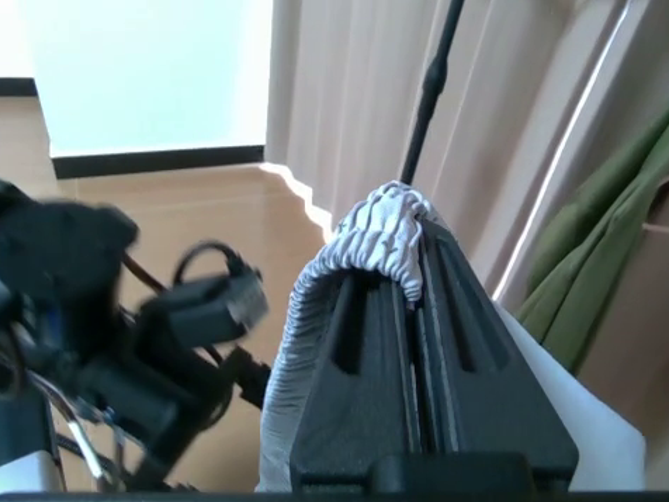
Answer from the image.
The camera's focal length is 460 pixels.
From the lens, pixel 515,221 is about 79.5cm away.
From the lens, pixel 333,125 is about 122.9cm away.
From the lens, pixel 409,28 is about 88.7cm away.
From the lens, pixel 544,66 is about 67.1cm away.
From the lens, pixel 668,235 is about 59.3cm away.
